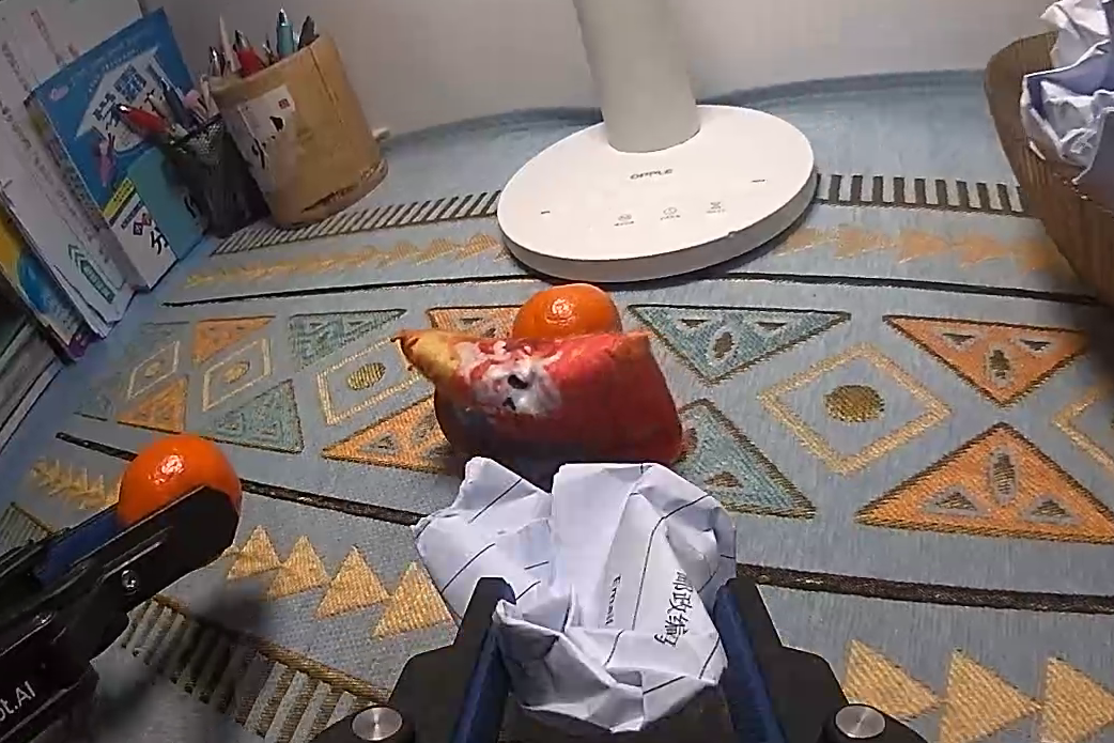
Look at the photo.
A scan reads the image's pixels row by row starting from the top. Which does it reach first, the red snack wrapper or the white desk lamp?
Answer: The white desk lamp
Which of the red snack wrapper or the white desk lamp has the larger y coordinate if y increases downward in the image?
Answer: The red snack wrapper
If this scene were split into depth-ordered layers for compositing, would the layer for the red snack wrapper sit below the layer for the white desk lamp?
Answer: No
